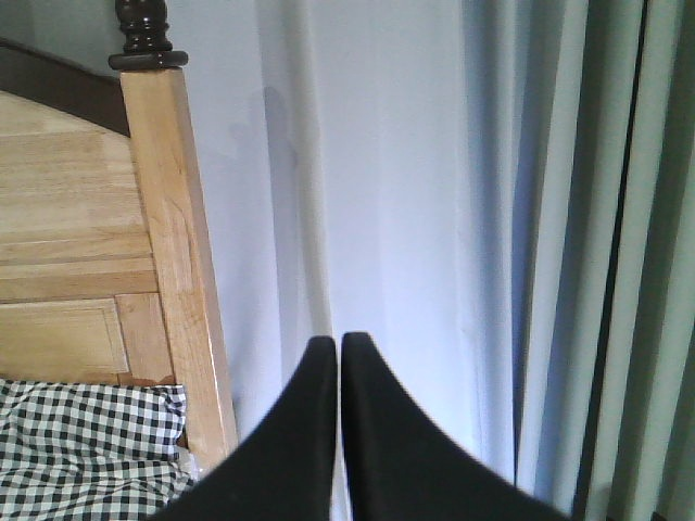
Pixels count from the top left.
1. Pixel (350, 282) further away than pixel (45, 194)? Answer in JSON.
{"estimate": true}
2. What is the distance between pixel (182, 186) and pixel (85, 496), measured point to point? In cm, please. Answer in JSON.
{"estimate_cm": 39.5}
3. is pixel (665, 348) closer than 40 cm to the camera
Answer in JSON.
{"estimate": false}
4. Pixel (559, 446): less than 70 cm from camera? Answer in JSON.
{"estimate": false}
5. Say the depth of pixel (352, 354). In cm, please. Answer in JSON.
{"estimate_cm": 10.7}
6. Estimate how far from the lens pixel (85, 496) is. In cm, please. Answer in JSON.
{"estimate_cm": 65.2}
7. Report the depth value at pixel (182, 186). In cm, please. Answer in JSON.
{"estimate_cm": 69.4}
